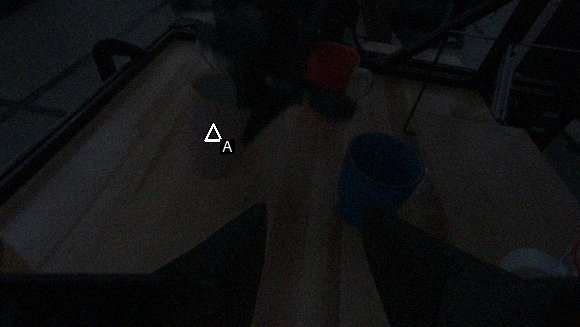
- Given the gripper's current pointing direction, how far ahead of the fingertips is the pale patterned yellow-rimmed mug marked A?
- roughly 20.8 centimeters
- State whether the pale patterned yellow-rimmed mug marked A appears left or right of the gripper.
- left
